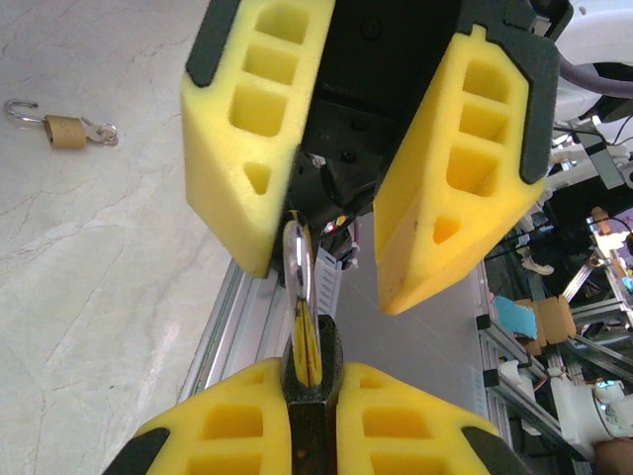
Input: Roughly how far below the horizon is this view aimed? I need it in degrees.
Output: 37
